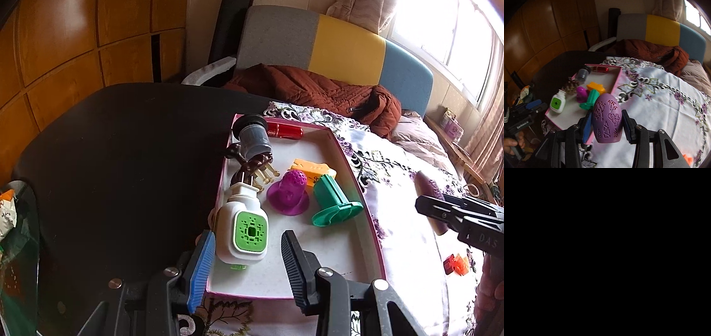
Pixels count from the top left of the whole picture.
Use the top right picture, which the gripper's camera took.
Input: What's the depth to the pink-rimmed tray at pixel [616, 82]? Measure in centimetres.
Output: Looks like 25.6 centimetres.
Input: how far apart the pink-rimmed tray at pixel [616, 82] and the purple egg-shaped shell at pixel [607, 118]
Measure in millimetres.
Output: I get 176 millimetres.
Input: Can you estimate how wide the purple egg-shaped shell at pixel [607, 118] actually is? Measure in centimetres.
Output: I'd estimate 4.0 centimetres.
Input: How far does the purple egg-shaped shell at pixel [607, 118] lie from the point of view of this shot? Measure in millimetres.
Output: Somewhere near 93 millimetres.
